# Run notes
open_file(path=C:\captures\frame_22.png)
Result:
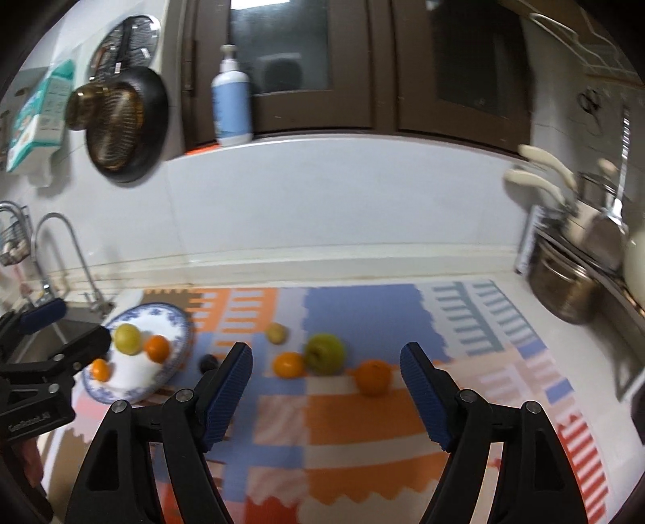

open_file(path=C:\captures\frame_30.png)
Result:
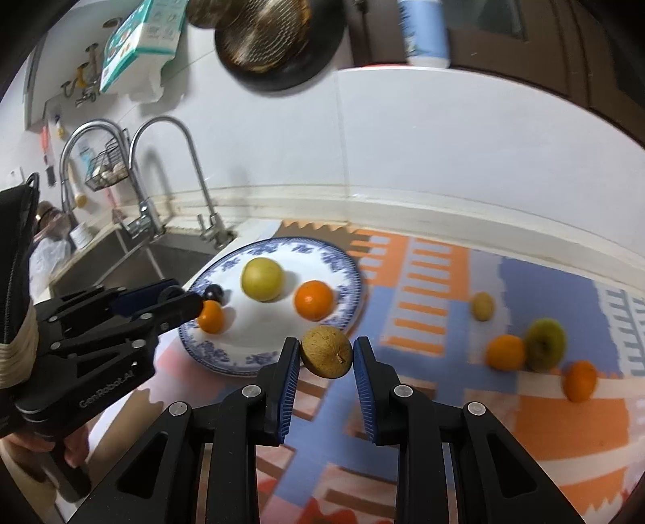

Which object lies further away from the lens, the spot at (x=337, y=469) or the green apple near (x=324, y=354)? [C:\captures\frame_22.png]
My answer is the green apple near (x=324, y=354).
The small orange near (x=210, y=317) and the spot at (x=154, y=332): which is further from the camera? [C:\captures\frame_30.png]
Farther: the small orange near (x=210, y=317)
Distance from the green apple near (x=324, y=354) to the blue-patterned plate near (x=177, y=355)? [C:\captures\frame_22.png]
That's roughly 0.201 m.
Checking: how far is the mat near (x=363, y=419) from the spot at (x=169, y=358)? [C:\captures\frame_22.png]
That's roughly 0.257 m.
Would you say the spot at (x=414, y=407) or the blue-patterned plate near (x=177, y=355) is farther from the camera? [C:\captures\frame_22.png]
Farther: the blue-patterned plate near (x=177, y=355)
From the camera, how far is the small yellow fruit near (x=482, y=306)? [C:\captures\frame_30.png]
Close to 0.208 m.
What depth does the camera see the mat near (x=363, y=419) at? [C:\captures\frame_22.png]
0.223 m, roughly.
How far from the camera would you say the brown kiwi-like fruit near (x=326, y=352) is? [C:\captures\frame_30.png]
Roughly 0.112 m from the viewpoint.
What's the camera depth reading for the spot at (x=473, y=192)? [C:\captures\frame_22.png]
Maybe 0.379 m.
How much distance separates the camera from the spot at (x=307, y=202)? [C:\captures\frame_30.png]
0.400 m, roughly.
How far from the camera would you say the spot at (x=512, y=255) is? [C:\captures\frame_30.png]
Somewhere near 0.282 m.
